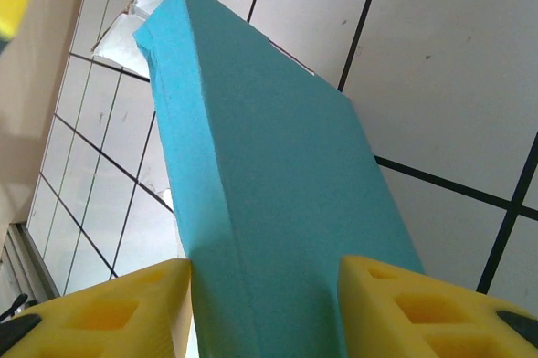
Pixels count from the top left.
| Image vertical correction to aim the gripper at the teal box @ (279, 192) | up |
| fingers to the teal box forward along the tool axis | 14 mm |
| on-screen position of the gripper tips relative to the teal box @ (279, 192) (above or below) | below |
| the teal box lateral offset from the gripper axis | 4 mm to the right |
